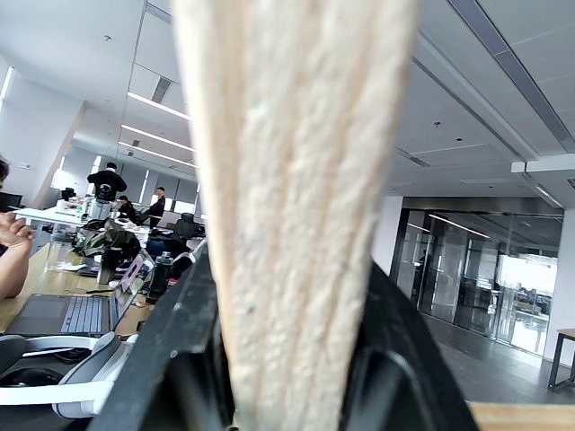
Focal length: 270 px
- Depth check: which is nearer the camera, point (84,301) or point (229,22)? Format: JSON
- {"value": "point (229,22)"}
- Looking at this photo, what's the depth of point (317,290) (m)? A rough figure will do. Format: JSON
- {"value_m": 0.05}
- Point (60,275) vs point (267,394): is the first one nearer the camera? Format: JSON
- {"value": false}
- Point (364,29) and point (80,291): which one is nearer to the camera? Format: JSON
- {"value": "point (364,29)"}
